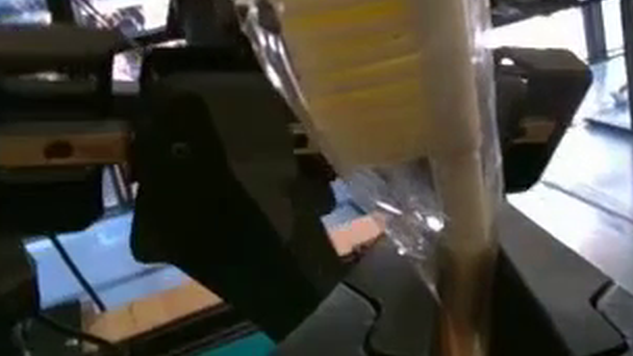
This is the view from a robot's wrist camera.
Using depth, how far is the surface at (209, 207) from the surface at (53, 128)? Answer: approximately 4.3 cm
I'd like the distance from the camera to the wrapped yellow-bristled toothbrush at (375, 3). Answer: approximately 7.5 cm
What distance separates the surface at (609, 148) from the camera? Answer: approximately 311.1 cm
